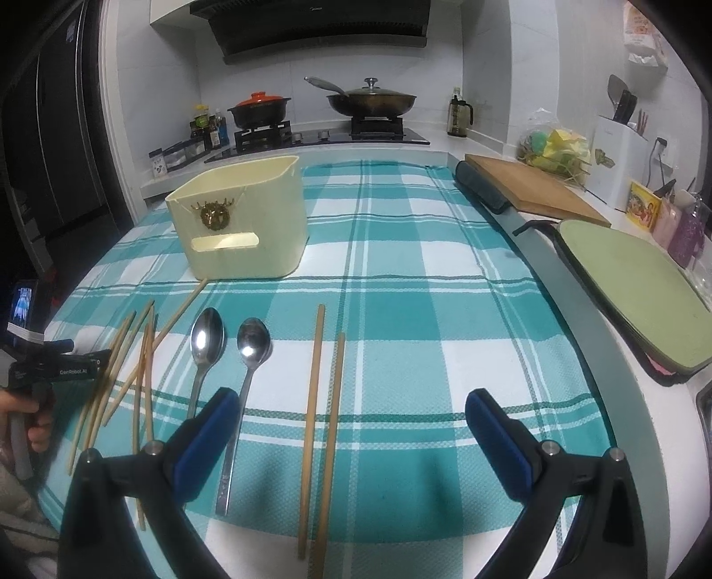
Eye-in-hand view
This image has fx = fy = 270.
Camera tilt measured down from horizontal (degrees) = 40
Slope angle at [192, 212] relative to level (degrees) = 90
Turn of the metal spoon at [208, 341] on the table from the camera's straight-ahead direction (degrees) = 12
